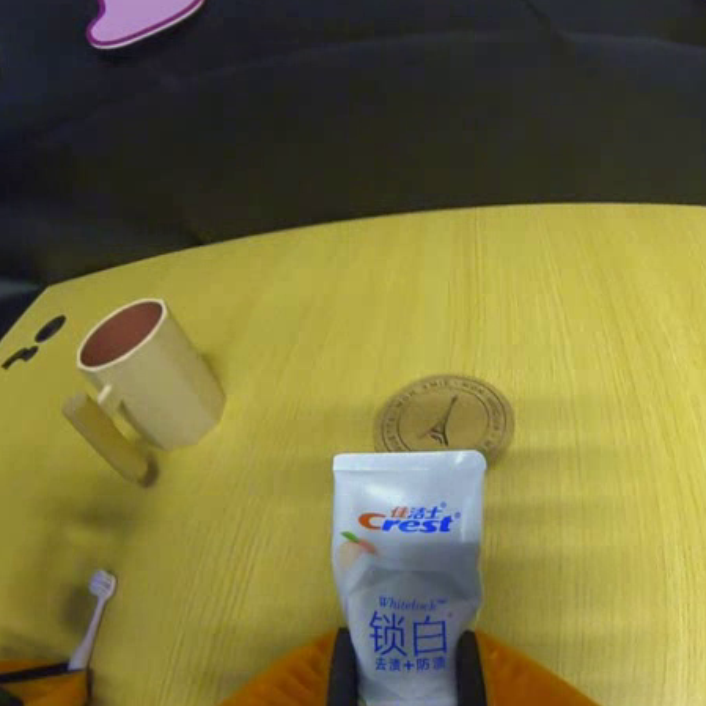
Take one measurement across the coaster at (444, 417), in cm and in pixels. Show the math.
Real size ≈ 9.6 cm
Opposite edges: (381, 409), (512, 420)
Apparent size = √((512 − 381)² + (420 − 409)²) = 131 px
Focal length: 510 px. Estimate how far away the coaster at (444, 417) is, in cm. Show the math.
Depth = focal length × real size / apparent size = 510 × 9.6 / 131 = 37.4 cm
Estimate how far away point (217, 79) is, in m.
0.34
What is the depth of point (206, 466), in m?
0.36
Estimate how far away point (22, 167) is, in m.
0.39
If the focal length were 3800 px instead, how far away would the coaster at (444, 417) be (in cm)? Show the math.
Depth = focal length × real size / apparent size = 3800 × 9.6 / 131 = 278.5 cm
